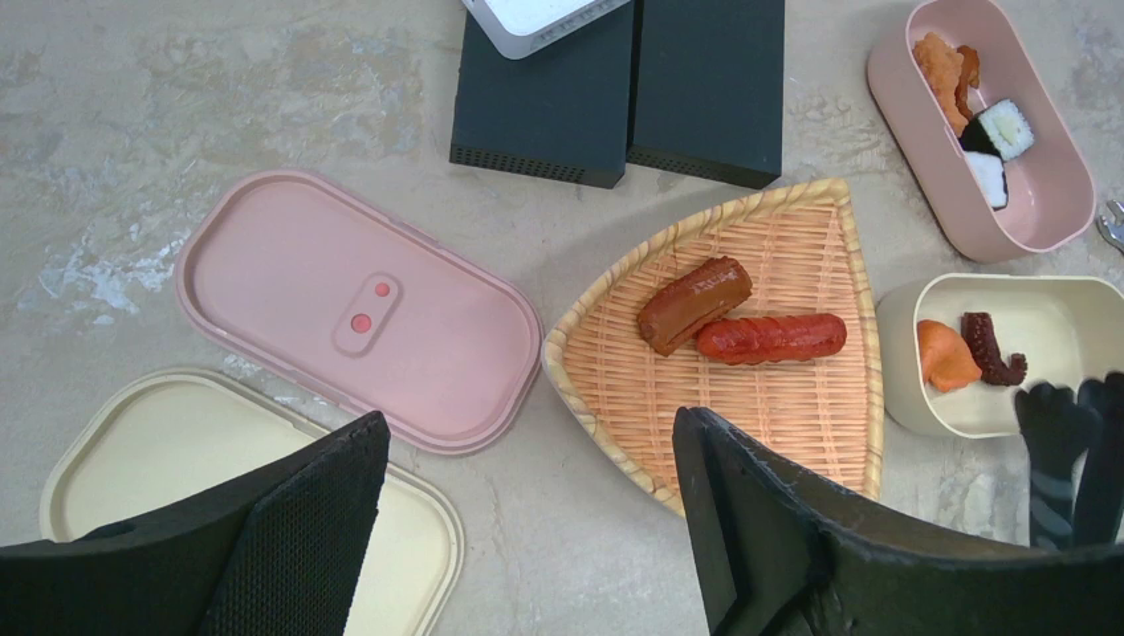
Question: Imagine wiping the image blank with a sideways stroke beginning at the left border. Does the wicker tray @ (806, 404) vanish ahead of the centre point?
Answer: no

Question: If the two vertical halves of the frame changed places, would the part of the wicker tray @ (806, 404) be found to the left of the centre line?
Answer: yes

